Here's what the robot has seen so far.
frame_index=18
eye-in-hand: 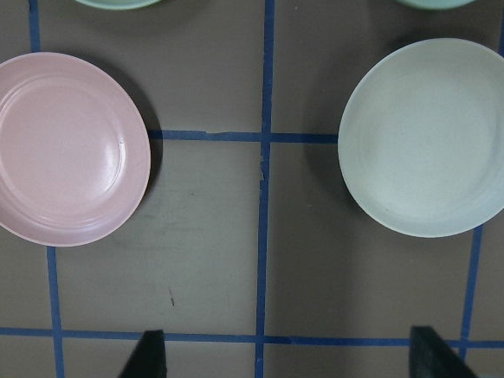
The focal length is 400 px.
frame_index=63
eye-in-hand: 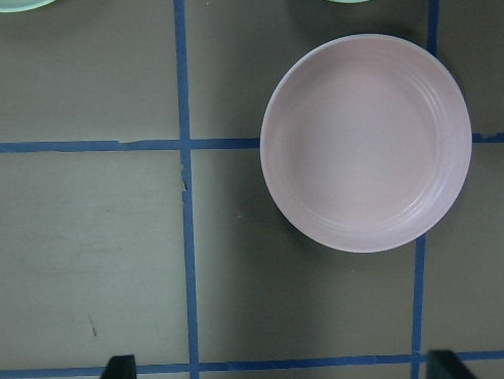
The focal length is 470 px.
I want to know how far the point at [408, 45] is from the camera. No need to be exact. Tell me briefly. The point at [408, 45] sits about 435 mm away.
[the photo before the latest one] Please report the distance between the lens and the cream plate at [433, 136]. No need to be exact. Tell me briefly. Its depth is about 425 mm.
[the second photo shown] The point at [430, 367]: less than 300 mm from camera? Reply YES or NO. YES
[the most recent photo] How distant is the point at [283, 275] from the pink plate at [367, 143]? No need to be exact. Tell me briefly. Approximately 161 mm.
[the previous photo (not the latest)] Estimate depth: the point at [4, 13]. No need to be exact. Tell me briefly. Close to 418 mm.
